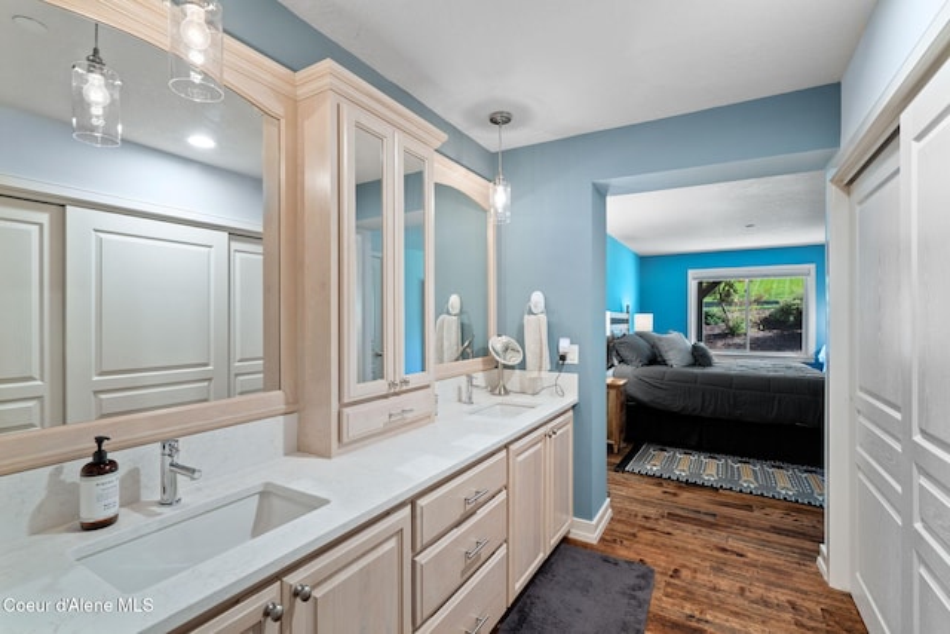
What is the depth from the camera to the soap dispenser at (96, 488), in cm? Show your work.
Opposite edges: (99, 435), (98, 529)
Real size across the line of sight ~ 21.4 cm
Size in the image = sqrt((99 - 98)**2 + (529 - 435)**2) = 94 px
Focal length ~ 440 px
Distance from the camera = focal length * real size / size in the image = 440 * 21.4 / 94 = 100.2 cm
